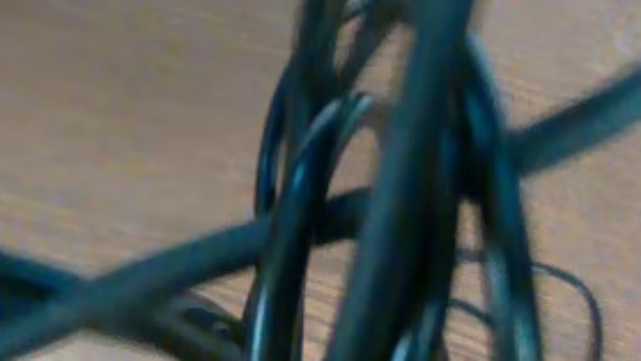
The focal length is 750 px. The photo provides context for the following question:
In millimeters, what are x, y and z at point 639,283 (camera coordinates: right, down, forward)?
(159, 51, 383)

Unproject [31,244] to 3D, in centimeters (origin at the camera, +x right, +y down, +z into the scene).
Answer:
(-18.2, 4.0, 46.5)

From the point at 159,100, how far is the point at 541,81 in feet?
0.787

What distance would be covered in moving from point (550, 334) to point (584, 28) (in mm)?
182

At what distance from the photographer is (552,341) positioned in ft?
1.249

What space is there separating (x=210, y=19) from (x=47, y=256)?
188mm

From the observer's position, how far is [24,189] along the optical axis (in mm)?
481

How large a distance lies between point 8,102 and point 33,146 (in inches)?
1.78

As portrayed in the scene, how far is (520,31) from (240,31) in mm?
181

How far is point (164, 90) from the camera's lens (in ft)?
1.602

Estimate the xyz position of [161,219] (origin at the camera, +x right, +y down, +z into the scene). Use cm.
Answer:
(-9.7, 2.3, 45.2)

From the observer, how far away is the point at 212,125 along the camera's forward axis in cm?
47.1

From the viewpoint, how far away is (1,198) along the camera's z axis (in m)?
0.483

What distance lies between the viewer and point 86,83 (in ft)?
1.657

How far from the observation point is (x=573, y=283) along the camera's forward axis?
1.276 ft

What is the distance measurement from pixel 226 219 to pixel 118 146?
0.313 feet

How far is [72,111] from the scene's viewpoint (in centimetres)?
49.9

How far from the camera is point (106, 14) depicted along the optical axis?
1.726ft
